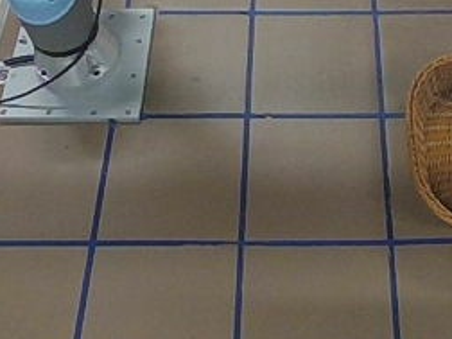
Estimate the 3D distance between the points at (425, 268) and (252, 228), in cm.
28.5
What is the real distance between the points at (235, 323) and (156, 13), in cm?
63.6
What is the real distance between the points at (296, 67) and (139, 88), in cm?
29.1
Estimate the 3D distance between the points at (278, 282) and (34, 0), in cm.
57.5
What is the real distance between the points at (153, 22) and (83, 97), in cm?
20.8
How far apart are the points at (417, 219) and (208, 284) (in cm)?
35.0
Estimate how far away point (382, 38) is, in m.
1.267
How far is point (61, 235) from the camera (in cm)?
107.2
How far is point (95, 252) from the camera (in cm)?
106.0
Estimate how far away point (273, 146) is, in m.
1.154
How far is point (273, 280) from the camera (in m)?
1.034
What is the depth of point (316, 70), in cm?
123.1
